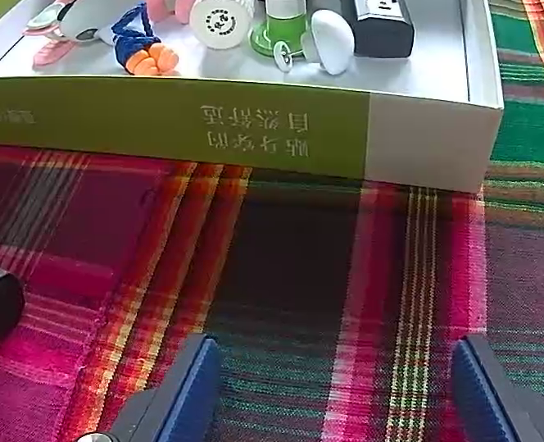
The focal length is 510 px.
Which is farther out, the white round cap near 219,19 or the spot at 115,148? The more distant is the white round cap near 219,19.
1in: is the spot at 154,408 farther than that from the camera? Yes
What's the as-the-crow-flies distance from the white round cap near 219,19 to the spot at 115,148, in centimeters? Just about 7.3cm.
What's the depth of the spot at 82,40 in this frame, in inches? It's about 9.0in away.
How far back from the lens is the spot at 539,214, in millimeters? Around 145mm.
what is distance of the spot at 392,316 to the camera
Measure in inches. The camera is 5.1in from the spot at 392,316.
